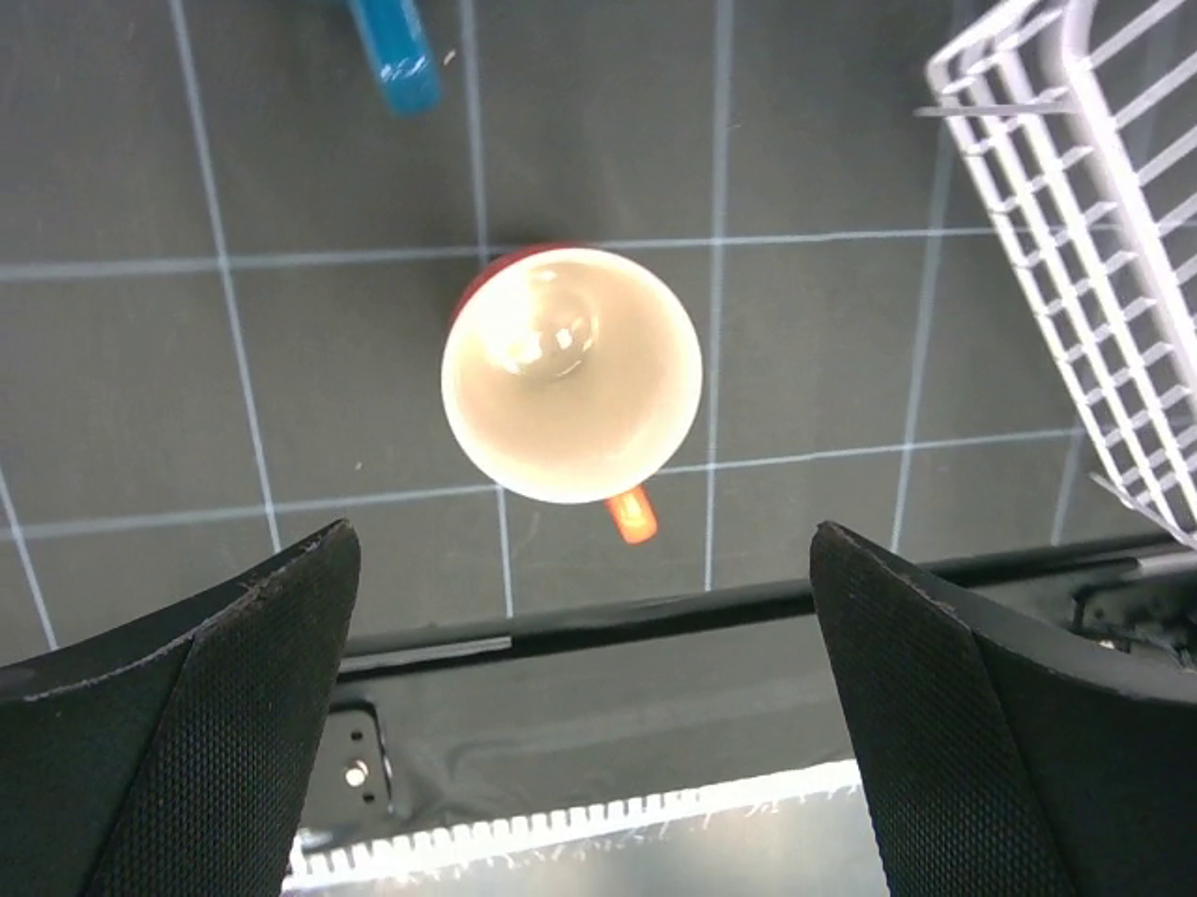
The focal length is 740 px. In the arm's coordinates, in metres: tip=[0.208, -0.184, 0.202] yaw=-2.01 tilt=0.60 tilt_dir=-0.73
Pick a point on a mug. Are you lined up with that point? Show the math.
Mug: pixel (573, 376)
Spot straight below the gripper: (504, 367)
Error right in the picture ~ 0.030 m
Error up in the picture ~ -0.005 m
Picture right, in the arm's axes = (cos(yaw), sin(yaw)) = (cos(-2.01), sin(-2.01)) = (-0.425, -0.905)
Picture up, in the arm's axes = (-sin(yaw), cos(yaw)) = (0.905, -0.425)
Move = error right * picture right + error up * picture up = 0.030 * (-0.425, -0.905) + (-0.005) * (0.905, -0.425) = (-0.017, -0.025) m
New position = tip + move = (0.208, -0.184) + (-0.017, -0.025) = (0.191, -0.209) m
Length of the move = sqrt((-0.017)**2 + (-0.025)**2) = 0.030 m
Lined up (within 0.02 m)? 0.030 >= 0.02, so no
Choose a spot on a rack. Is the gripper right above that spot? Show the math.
Rack: pixel (1104, 283)
Spot straight below the gripper: (504, 367)
Error right in the picture ~ 0.252 m
Error up in the picture ~ 0.039 m
Picture right, in the arm's axes = (cos(yaw), sin(yaw)) = (cos(-2.01), sin(-2.01)) = (-0.425, -0.905)
Picture up, in the arm's axes = (-sin(yaw), cos(yaw)) = (0.905, -0.425)
Move = error right * picture right + error up * picture up = 0.252 * (-0.425, -0.905) + 0.039 * (0.905, -0.425) = (-0.072, -0.245) m
New position = tip + move = (0.208, -0.184) + (-0.072, -0.245) = (0.136, -0.429) m
Length of the move = sqrt((-0.072)**2 + (-0.245)**2) = 0.255 m
Lined up (within 0.02 m)? 0.255 >= 0.02, so no
